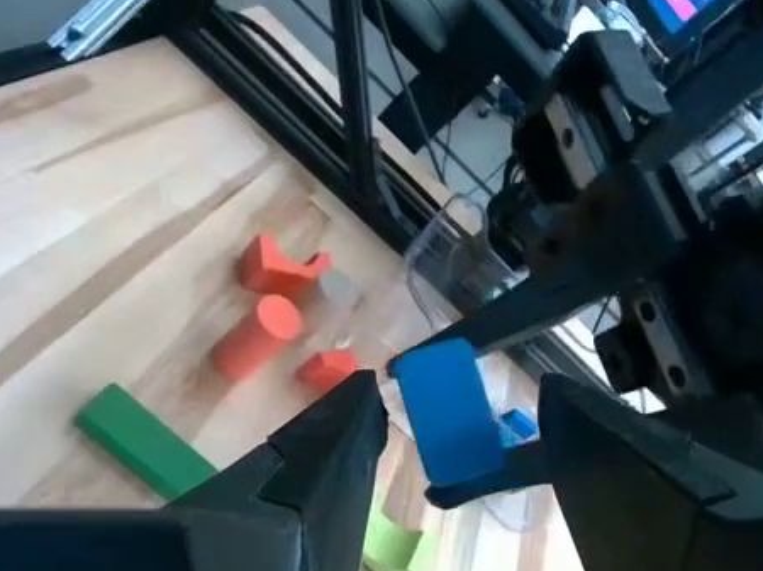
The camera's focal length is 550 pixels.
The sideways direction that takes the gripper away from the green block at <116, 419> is right.
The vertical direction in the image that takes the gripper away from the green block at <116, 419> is up.
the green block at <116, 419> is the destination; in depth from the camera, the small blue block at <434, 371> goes farther
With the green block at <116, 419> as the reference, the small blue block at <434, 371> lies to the right in the picture.
